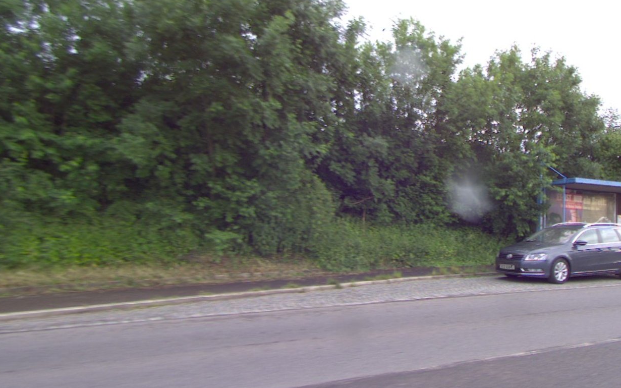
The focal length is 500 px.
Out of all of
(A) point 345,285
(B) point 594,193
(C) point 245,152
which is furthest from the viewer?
(B) point 594,193

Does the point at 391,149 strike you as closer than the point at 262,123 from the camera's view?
No

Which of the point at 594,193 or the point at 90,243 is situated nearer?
the point at 90,243

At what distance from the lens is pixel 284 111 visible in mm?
12985

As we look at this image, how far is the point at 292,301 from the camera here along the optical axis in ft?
27.4

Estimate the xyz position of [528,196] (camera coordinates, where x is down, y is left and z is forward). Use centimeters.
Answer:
(8, -780, 1706)

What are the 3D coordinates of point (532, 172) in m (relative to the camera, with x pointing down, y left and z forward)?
(-0.70, -7.54, 16.18)

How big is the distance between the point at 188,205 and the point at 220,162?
135cm

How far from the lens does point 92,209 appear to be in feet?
39.0

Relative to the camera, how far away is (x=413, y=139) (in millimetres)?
15988

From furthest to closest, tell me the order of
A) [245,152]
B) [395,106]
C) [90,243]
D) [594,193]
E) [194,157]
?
[594,193] > [395,106] > [245,152] > [194,157] > [90,243]

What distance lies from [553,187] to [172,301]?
567 inches

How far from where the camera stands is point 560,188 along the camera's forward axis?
16.2 m

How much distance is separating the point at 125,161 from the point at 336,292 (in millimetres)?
6424

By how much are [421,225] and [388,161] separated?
2440mm

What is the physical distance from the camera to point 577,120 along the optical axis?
1856 cm

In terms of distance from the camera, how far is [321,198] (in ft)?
44.7

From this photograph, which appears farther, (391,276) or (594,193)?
(594,193)

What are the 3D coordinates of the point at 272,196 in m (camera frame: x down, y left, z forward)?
(0.07, 0.94, 13.12)

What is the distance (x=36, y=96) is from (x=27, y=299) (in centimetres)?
563

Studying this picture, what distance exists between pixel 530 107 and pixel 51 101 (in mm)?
15070

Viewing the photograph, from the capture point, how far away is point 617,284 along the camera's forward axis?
1020cm

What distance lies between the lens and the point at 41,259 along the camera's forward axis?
1053cm
